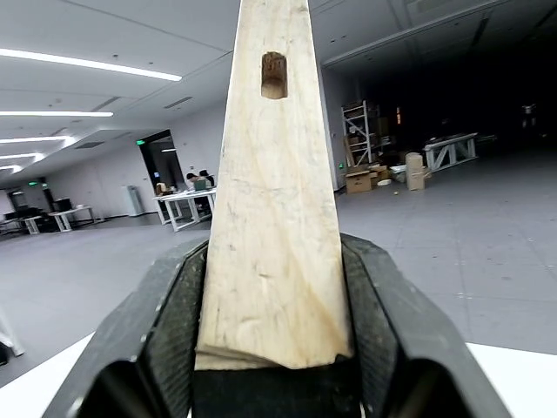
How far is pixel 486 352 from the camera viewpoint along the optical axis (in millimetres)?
373

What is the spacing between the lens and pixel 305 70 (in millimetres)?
109

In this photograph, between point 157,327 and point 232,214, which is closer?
point 157,327

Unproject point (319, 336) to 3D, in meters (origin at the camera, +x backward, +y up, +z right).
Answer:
(-0.069, -0.029, 0.011)

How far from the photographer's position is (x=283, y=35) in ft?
0.374

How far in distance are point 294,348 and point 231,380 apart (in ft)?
0.059

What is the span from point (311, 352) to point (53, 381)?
0.688 meters

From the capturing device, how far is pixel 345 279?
76 millimetres

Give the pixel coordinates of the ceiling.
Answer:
[86,51]

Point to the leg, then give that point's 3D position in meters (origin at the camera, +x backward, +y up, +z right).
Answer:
(274, 219), at (-0.084, 0.002, -0.001)

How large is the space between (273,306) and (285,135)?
0.061m

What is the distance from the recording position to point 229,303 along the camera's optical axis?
74mm

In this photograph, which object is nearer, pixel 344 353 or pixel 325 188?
pixel 344 353

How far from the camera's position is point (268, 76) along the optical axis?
11.1cm

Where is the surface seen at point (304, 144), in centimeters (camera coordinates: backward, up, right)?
(-9.6, 2.9, 1.0)

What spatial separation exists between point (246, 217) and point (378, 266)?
0.042 meters

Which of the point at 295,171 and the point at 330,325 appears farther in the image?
the point at 295,171

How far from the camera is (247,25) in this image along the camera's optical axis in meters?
0.115

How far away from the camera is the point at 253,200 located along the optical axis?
8.7cm
